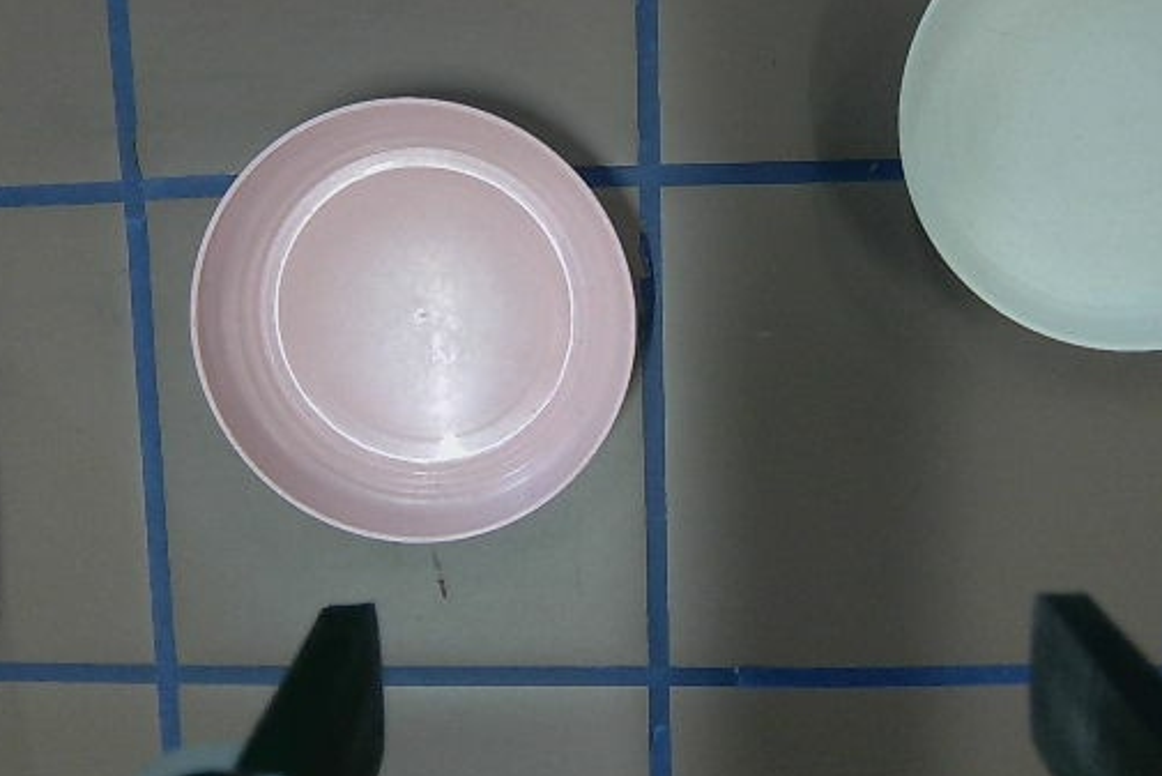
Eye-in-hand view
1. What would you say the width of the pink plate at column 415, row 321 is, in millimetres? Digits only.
202
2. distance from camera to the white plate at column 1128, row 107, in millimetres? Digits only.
468
